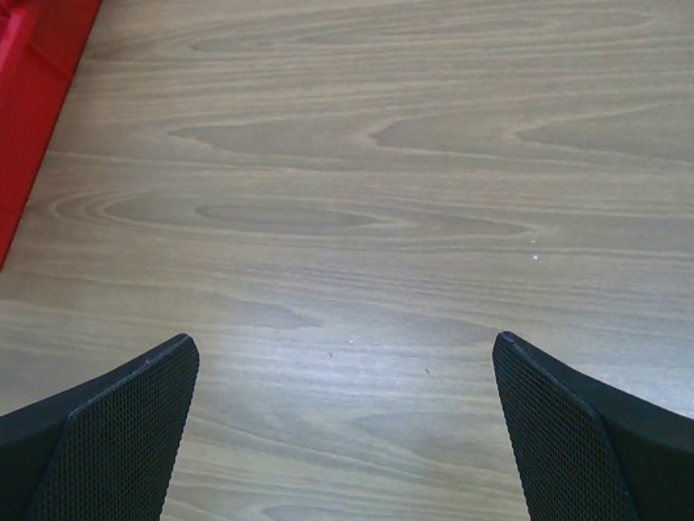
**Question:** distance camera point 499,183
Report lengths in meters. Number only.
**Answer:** 0.359

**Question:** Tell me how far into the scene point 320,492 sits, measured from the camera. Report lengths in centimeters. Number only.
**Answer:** 33.0

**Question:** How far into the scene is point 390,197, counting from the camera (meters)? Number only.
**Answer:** 0.381

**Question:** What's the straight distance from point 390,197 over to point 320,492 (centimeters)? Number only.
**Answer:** 21.1

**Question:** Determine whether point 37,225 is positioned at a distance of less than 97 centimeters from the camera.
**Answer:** yes

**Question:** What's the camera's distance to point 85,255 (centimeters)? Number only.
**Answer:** 45.2

